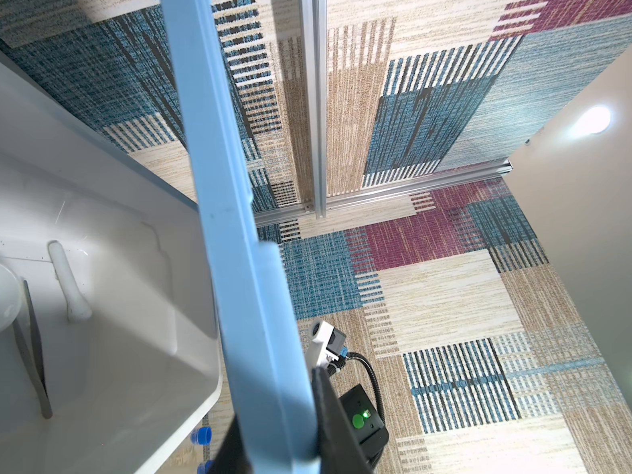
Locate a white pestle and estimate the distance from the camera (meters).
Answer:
(66, 283), 0.300 meters

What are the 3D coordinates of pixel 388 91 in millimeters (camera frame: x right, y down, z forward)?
(131, -253, 507)

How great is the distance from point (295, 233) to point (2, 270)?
64.3cm

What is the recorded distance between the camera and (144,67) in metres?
0.369

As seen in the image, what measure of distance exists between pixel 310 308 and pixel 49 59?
0.688 meters

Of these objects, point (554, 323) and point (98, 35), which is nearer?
point (98, 35)

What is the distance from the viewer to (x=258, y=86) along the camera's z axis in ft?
1.458

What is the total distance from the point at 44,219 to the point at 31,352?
13.4cm

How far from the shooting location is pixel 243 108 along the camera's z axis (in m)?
0.478

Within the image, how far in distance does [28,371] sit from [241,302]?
1.154 ft

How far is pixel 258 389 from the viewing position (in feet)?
0.210

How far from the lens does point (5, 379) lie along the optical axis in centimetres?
23.3

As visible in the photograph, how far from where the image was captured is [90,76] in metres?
0.355

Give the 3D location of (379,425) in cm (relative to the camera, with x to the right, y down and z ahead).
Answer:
(8.2, 23.8, 38.1)

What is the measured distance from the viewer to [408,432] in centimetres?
66.6

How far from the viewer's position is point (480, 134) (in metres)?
0.695

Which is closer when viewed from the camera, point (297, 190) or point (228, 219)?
point (228, 219)

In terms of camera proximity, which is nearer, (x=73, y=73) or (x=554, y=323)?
(x=73, y=73)
